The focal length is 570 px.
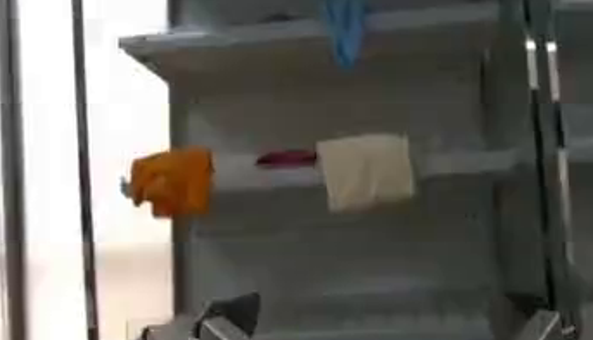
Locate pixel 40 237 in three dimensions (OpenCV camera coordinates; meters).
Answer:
(-0.857, 0.230, 2.034)

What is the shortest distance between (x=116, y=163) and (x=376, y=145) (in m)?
1.06

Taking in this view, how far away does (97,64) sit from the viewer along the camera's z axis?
2.02 meters

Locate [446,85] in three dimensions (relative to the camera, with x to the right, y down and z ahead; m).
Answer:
(0.425, -0.238, 1.583)

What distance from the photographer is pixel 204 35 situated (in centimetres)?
136.8

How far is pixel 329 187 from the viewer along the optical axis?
123.6 centimetres

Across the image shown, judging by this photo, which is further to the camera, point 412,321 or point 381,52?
point 381,52

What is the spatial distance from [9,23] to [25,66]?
0.16m

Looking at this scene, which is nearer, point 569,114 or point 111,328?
point 569,114

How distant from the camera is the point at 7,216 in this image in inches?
80.54

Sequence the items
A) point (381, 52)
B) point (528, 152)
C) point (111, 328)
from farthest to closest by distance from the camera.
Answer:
point (111, 328), point (381, 52), point (528, 152)

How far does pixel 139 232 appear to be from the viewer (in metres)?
1.93

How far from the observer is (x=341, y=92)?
164.4 centimetres

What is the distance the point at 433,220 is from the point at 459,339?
1.469 feet

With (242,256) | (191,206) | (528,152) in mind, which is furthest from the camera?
(242,256)

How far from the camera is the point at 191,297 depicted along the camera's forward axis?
65.37 inches

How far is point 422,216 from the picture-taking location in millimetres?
1545

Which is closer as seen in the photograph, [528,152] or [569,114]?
[528,152]

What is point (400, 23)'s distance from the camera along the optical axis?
50.16 inches

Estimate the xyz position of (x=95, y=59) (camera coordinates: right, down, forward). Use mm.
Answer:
(-667, -370, 2021)

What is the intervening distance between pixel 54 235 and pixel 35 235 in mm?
71

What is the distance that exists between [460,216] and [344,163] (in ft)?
1.54

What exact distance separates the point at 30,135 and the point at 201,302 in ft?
2.98
